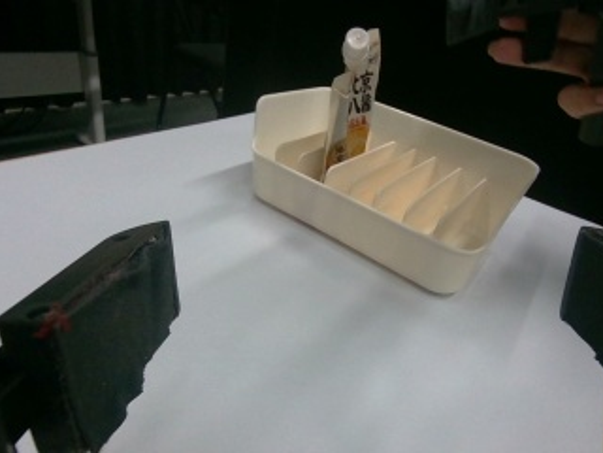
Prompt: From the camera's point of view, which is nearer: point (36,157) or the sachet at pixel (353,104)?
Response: the sachet at pixel (353,104)

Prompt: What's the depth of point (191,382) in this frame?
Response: approx. 22.5 cm

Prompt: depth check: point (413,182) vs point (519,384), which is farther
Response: point (413,182)

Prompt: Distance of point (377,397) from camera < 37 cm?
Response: yes

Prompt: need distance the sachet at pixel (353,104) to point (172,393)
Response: approx. 25.4 cm

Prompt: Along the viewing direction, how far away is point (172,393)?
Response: approx. 21.8 cm

